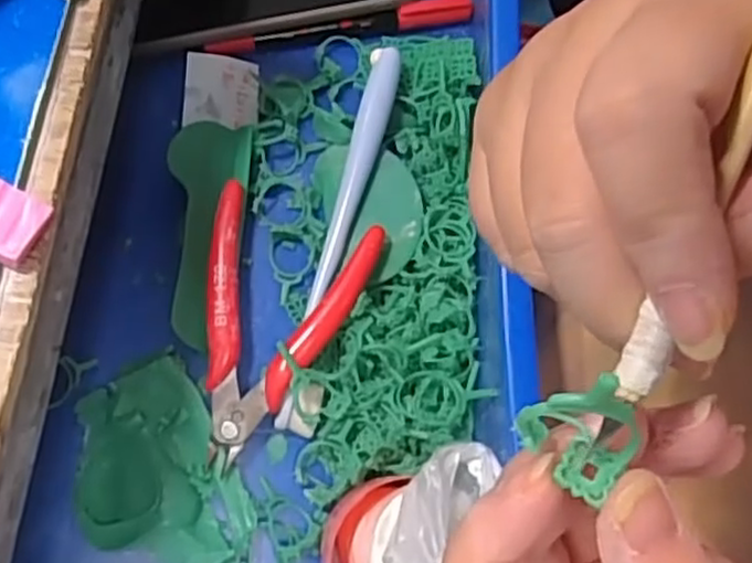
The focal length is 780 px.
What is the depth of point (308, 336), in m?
0.33
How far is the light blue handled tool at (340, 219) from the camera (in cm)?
35.6
